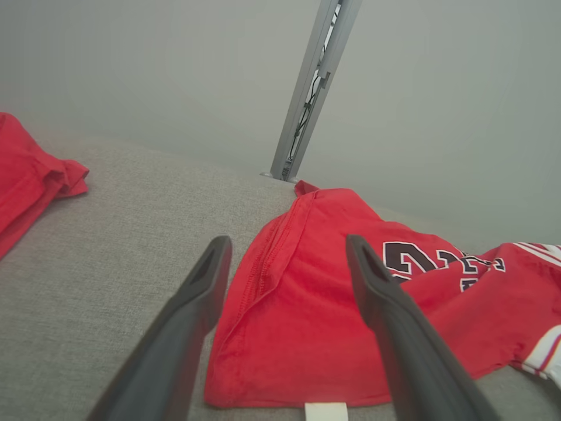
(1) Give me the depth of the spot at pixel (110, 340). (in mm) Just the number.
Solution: 168
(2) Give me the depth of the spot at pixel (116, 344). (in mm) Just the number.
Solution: 167
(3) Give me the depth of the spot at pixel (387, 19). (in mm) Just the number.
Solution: 559
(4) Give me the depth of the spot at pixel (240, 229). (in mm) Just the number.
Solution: 283
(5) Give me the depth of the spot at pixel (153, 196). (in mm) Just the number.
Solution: 291
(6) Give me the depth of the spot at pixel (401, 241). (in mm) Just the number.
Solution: 316
